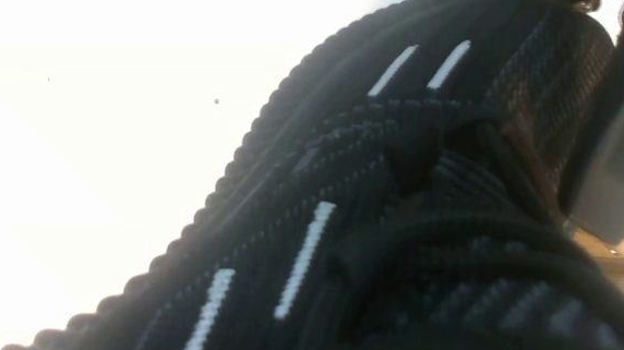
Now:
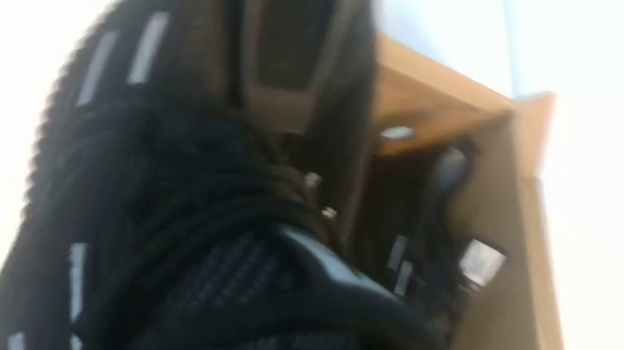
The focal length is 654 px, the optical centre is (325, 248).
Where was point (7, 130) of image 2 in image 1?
[185, 90]
